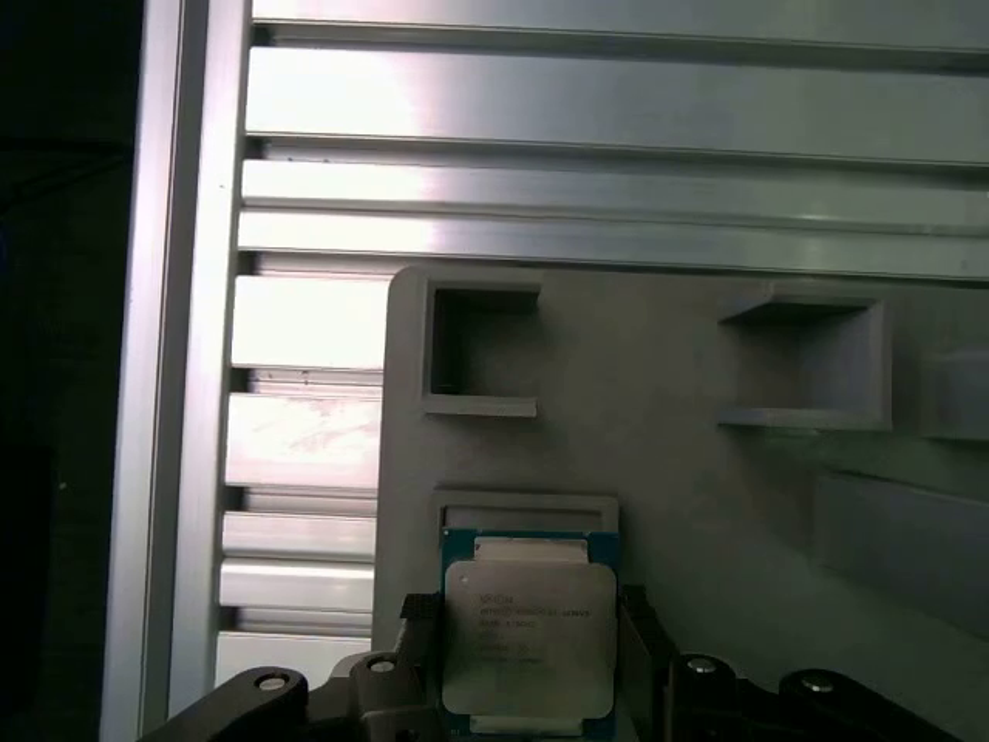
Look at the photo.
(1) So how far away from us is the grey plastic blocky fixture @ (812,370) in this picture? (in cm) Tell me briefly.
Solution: The distance between the lens and the grey plastic blocky fixture @ (812,370) is 19.0 cm.
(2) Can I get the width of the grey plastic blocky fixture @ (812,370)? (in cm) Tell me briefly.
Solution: The real-world width of the grey plastic blocky fixture @ (812,370) is close to 4.6 cm.
